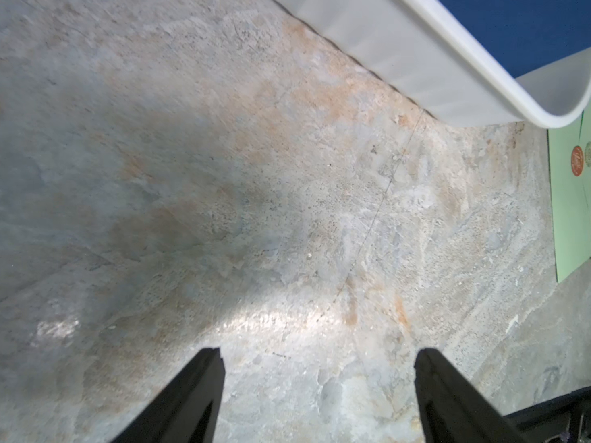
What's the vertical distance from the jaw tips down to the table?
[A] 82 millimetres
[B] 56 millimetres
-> B
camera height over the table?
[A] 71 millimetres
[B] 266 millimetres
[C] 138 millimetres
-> C
